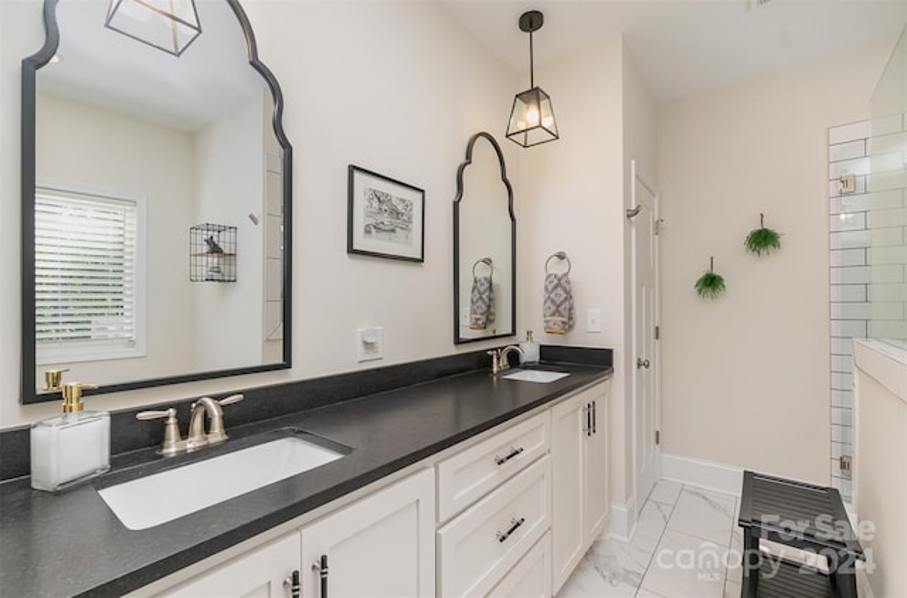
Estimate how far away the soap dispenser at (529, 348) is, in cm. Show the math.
Edges: (529, 329), (530, 362)
True size ≈ 19.4 cm
Size in pixels = √((530 - 529)² + (362 - 329)²) = 33 px
Focal length ≈ 410 px
Distance = focal length × true size / size in pixels = 410 × 19.4 / 33 = 241.0 cm
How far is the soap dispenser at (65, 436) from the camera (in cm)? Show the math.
Edges: (68, 381), (68, 486)
True size ≈ 20.5 cm
Size in pixels = 486 - 381 = 105 px
Distance = focal length × true size / size in pixels = 410 × 20.5 / 105 = 80.0 cm
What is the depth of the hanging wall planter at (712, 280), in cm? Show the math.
Edges: (710, 256), (710, 298)
True size ≈ 28.5 cm
Size in pixels = 298 - 256 = 42 px
Distance = focal length × true size / size in pixels = 410 × 28.5 / 42 = 278.2 cm
